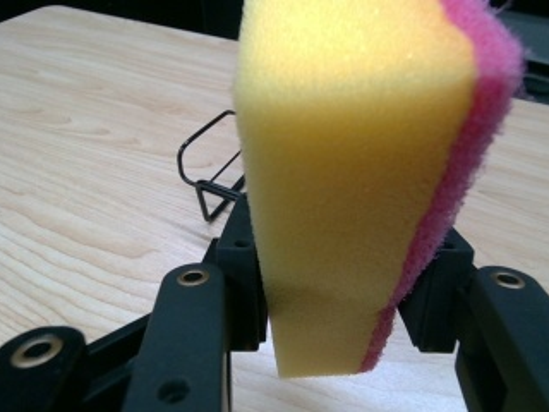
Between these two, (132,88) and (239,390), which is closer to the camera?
(239,390)

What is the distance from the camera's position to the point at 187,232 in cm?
27.7

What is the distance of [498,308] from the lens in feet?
0.199

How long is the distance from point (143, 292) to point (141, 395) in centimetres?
21.1

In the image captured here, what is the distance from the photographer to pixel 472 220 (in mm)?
274

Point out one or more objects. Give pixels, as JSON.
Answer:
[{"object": "sponge", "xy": [364, 172]}]

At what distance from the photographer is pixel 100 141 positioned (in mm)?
360

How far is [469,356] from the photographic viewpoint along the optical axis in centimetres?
6.9

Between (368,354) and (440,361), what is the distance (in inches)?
5.71

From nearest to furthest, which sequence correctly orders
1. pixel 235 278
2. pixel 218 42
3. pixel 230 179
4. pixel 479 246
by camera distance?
pixel 235 278
pixel 479 246
pixel 230 179
pixel 218 42

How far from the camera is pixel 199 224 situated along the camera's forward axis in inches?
11.10

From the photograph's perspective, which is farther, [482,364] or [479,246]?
[479,246]

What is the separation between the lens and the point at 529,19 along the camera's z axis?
1268mm

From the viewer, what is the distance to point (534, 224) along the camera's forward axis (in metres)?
0.269

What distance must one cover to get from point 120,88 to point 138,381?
1.441 feet

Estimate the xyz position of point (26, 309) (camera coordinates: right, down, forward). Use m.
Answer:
(-0.153, 0.064, 0.240)

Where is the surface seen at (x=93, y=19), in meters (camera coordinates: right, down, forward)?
(-0.272, -0.281, 0.576)
